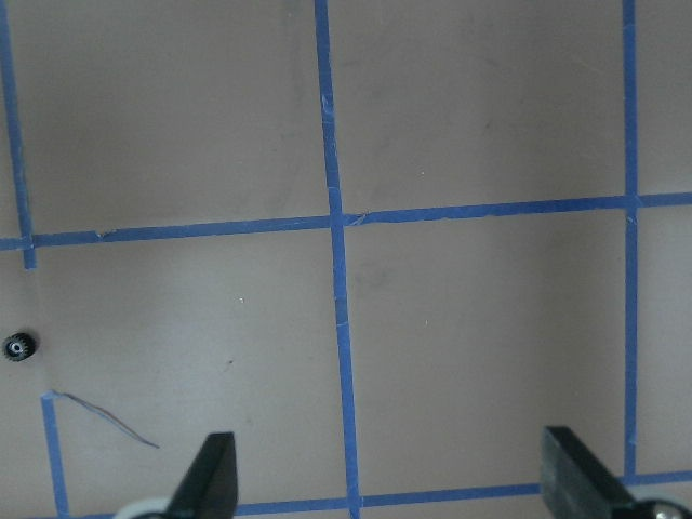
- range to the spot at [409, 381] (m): 0.418
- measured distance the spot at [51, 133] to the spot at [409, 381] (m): 0.345
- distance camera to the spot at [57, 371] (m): 0.410
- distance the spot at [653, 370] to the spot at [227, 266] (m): 0.365
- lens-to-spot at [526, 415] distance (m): 0.423
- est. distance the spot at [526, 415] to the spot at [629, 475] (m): 0.108
